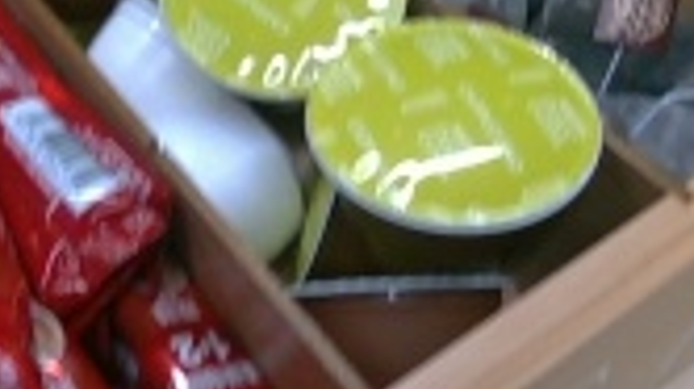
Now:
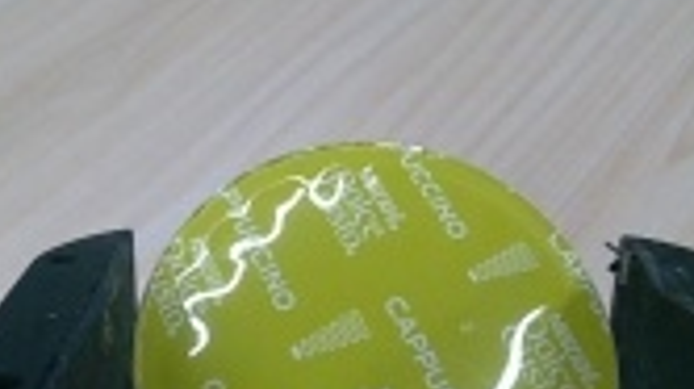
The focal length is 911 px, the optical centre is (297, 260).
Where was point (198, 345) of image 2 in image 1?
moved
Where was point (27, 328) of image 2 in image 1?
on the gripper
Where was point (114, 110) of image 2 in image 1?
out of view
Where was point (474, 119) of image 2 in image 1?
out of view
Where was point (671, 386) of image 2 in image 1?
on the gripper
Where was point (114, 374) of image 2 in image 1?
on the gripper
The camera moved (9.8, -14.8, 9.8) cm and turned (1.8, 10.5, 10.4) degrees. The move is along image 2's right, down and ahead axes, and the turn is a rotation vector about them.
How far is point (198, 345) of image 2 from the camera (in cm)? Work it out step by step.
Match in image 1: it moved, so can't triangulate
Depth ≈ 8.7 cm
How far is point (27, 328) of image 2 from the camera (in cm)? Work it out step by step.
Match in image 1: it moves with the camera, so can't triangulate
Depth ≈ 7.7 cm
